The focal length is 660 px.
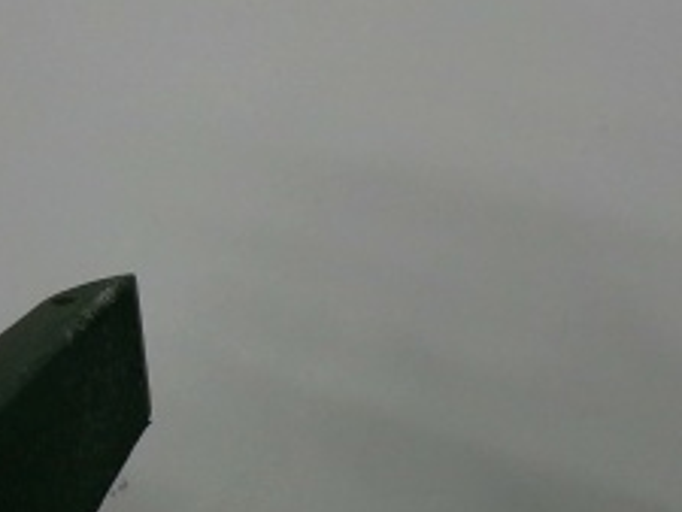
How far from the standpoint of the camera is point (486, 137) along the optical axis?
0.18m

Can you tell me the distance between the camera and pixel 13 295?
15.5cm

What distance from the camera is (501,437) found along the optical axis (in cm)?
13.3

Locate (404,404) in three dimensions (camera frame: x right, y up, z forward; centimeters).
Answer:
(1.4, -3.1, 13.8)

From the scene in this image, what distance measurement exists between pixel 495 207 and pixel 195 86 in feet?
0.31

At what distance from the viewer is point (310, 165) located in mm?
179

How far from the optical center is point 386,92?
196mm

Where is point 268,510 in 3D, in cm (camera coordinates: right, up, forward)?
(-1.4, -4.8, 12.5)

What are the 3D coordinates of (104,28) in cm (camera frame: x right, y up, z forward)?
(-7.5, 7.2, 21.4)

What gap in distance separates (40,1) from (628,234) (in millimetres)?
198

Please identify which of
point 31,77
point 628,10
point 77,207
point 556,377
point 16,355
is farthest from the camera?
point 628,10

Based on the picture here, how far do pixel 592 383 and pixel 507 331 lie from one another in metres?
0.02

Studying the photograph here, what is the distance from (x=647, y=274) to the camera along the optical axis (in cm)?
15.7

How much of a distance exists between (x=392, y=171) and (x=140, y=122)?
72 millimetres

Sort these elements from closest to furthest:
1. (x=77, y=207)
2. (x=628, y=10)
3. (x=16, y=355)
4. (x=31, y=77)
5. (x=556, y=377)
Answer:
(x=16, y=355)
(x=556, y=377)
(x=77, y=207)
(x=31, y=77)
(x=628, y=10)

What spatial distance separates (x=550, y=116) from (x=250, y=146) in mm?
87

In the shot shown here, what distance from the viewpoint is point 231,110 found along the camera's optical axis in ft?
0.63

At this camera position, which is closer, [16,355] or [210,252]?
[16,355]

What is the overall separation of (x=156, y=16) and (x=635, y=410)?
18.4 cm

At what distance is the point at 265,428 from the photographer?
0.14 meters

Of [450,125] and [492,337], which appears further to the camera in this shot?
[450,125]

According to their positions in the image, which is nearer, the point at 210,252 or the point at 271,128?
the point at 210,252

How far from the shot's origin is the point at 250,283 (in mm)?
156
